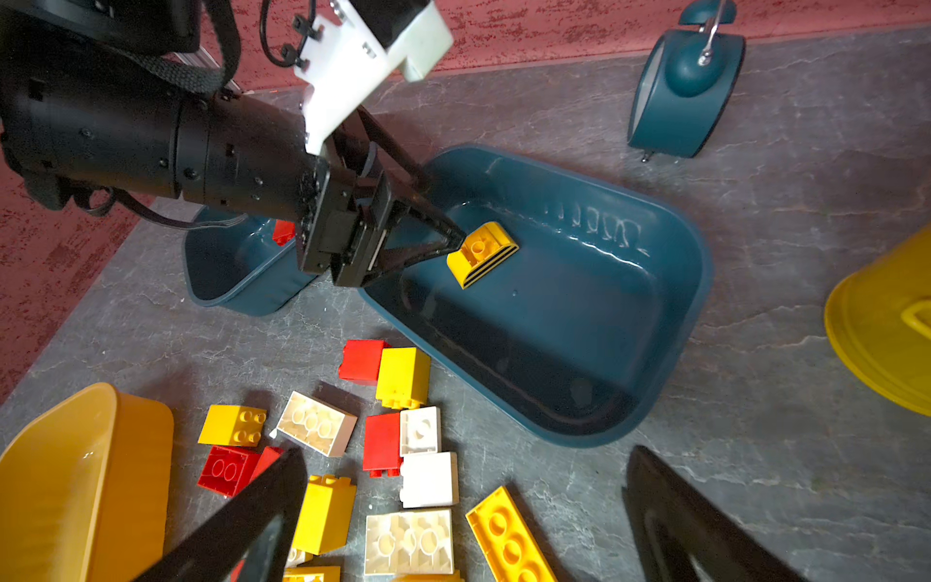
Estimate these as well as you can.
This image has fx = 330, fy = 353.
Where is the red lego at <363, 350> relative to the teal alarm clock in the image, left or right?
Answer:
left
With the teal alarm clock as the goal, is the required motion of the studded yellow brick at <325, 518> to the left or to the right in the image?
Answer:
right
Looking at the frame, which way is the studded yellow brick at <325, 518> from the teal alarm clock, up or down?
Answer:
down
